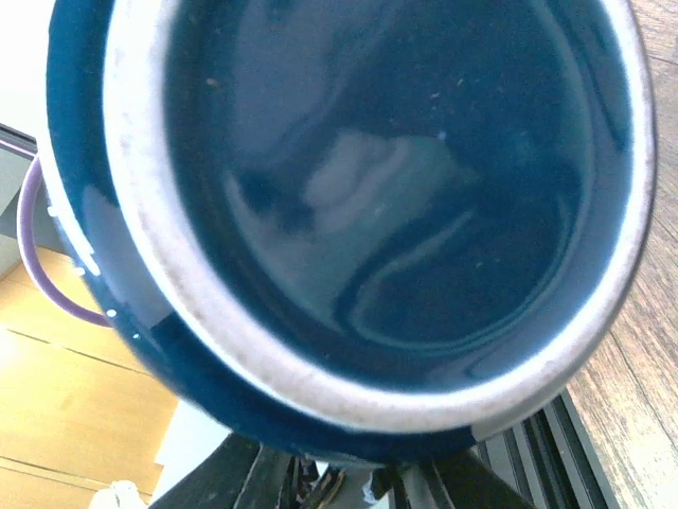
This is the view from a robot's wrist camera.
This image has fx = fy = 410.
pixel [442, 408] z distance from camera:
5 centimeters
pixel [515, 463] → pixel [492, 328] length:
29 centimeters
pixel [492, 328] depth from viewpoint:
6 centimeters
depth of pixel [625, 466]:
22 centimeters
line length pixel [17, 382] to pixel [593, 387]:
239 centimeters
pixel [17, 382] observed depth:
191 centimeters
